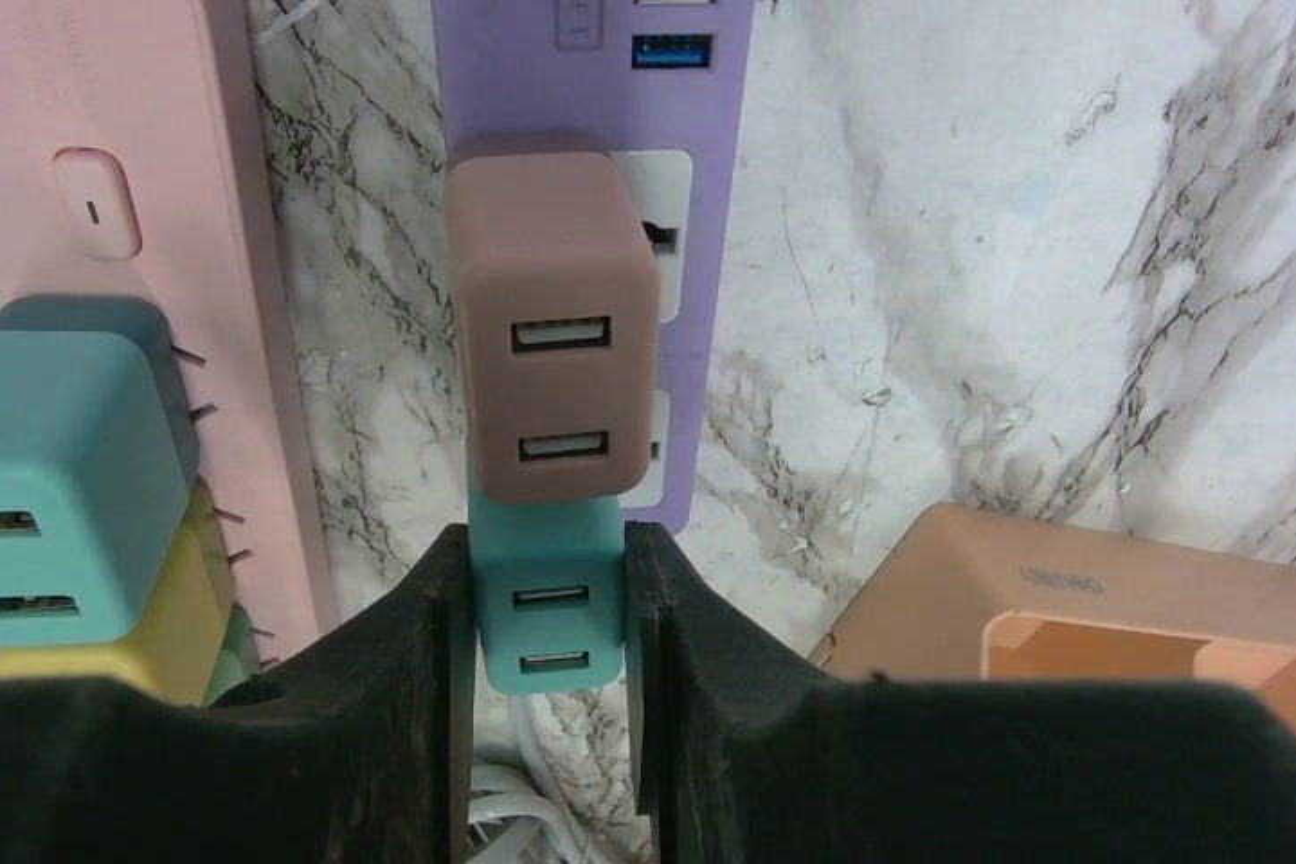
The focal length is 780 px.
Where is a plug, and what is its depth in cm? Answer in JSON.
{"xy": [35, 468], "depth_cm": 10.4}
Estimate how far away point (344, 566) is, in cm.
22.6
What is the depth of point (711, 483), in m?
0.223
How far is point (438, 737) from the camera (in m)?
0.084
